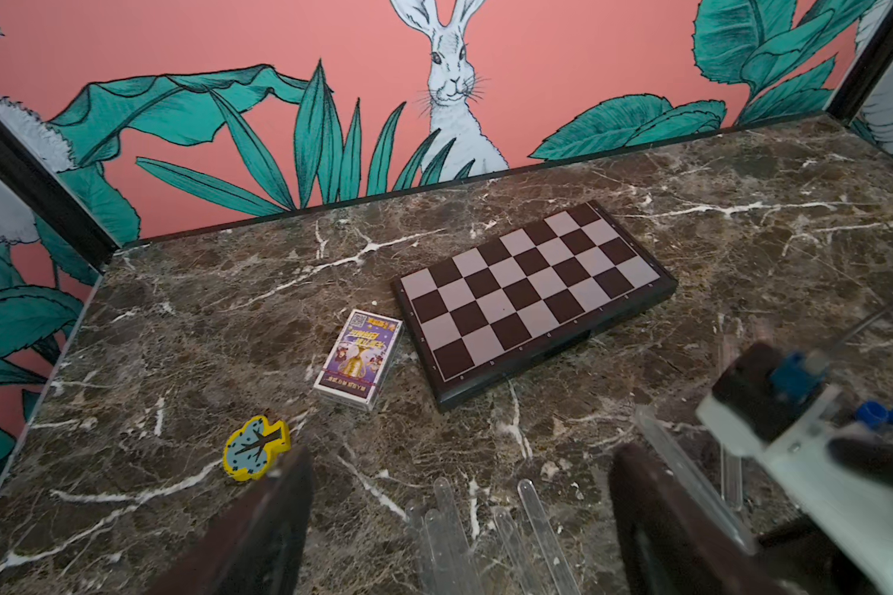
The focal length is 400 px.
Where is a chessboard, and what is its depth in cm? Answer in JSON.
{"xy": [513, 299], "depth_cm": 42.6}
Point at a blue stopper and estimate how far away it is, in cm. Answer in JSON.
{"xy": [873, 413], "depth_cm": 34.6}
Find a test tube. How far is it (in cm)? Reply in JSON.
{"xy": [545, 536], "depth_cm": 31.2}
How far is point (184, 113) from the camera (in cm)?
48.9
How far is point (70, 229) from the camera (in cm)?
52.6
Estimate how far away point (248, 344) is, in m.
0.443
